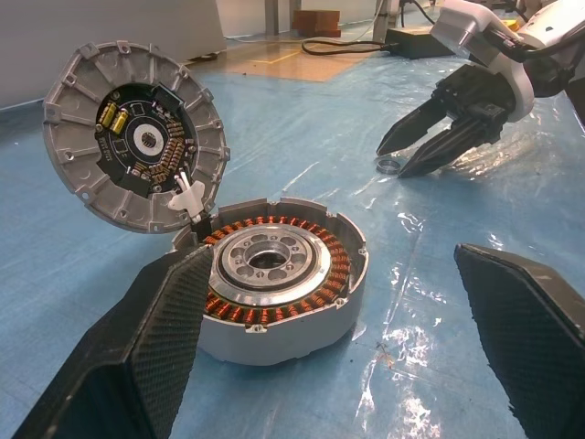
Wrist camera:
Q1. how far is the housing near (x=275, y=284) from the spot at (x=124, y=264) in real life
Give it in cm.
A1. approximately 11 centimeters

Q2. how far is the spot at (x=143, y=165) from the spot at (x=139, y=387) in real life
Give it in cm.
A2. approximately 13 centimeters

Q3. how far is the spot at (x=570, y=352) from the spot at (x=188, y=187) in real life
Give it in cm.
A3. approximately 16 centimeters

